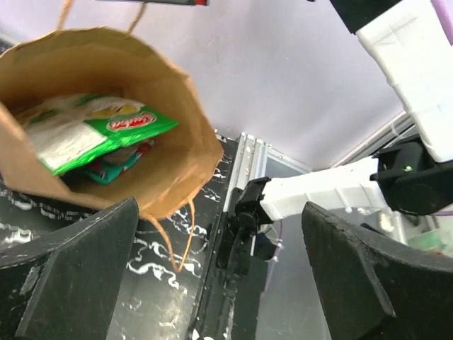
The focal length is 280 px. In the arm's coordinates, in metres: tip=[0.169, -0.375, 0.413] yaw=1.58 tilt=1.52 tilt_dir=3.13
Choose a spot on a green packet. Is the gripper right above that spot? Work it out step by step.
Green packet: at (85, 131)
Spot straight below the gripper: (117, 319)
Gap right in the image ≈ -0.111 m
Gap up in the image ≈ 0.191 m
Image right, in the arm's axes = (cos(yaw), sin(yaw)) = (cos(1.58), sin(1.58)) = (-0.009, 1.000)
Image up, in the arm's axes = (-sin(yaw), cos(yaw)) = (-1.000, -0.009)
Move = gap right * image right + gap up * image up = -0.111 * (-0.009, 1.000) + 0.191 * (-1.000, -0.009) = (-0.190, -0.113) m
Goal = tip + move = (0.169, -0.375) + (-0.190, -0.113) = (-0.021, -0.488) m
Distance to move = sqrt((-0.190)^2 + (-0.113)^2) = 0.221 m
Lined up (within 0.02 m)? 0.221 >= 0.02, so no
